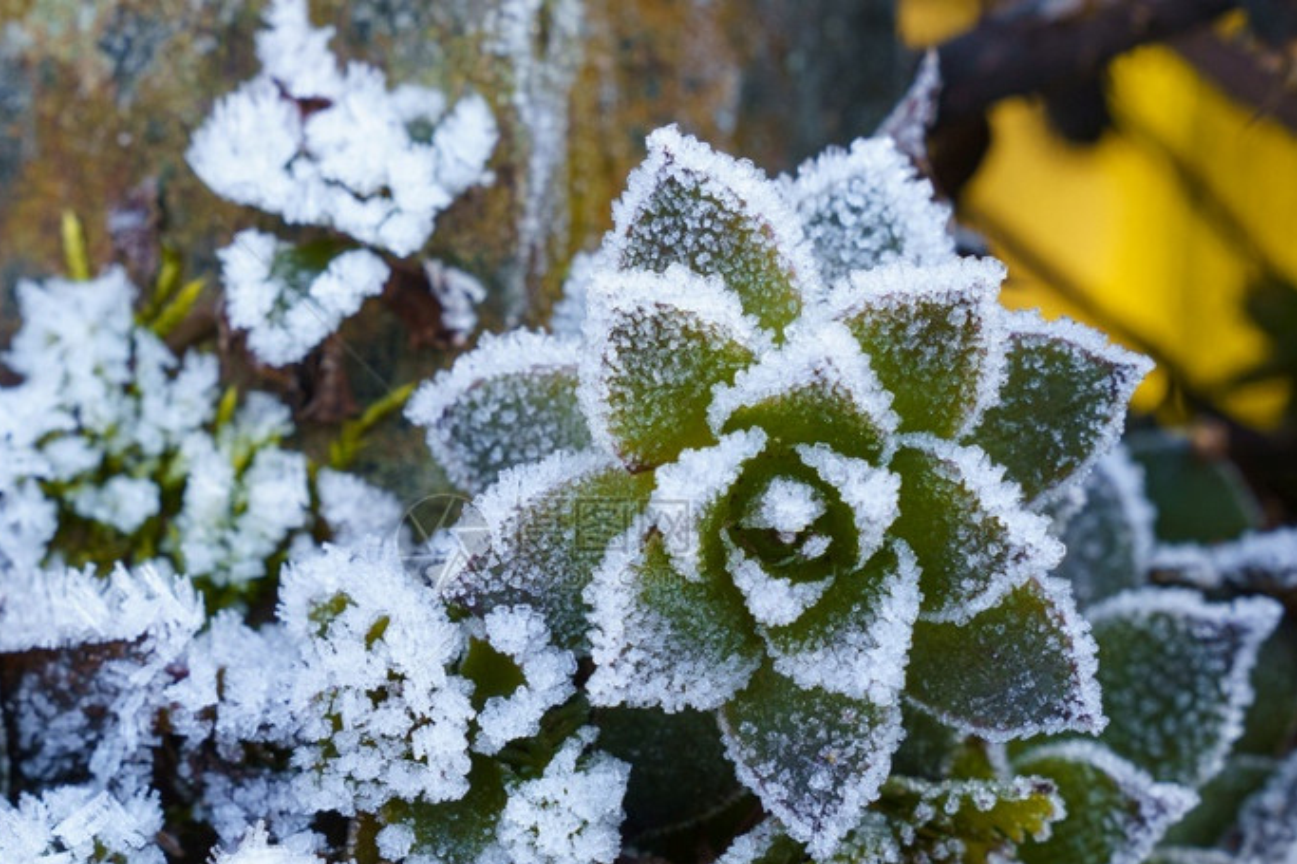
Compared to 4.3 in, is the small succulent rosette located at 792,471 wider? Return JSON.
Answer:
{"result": false}
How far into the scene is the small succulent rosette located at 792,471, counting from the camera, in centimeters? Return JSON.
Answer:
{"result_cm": 16.5}
